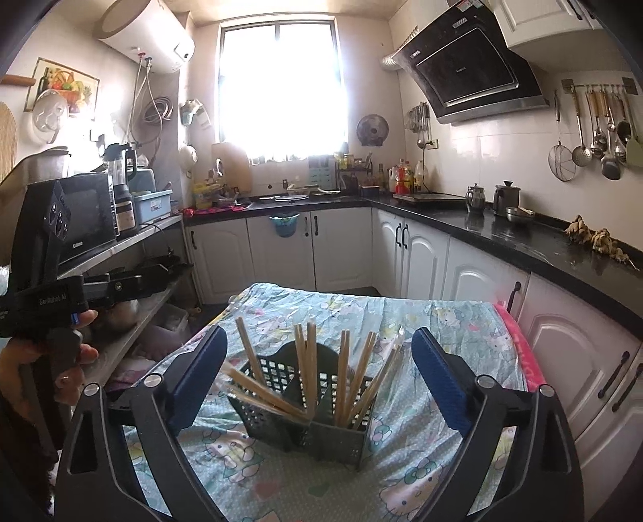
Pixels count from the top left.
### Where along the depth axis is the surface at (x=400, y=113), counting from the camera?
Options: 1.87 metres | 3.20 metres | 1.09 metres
1.87 metres

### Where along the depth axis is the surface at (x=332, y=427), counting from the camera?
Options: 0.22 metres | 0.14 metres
0.22 metres

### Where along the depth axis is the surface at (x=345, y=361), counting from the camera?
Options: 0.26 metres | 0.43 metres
0.26 metres

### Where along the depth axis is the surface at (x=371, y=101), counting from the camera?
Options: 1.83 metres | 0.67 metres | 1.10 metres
1.83 metres

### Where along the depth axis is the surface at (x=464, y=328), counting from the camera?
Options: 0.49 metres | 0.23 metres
0.49 metres

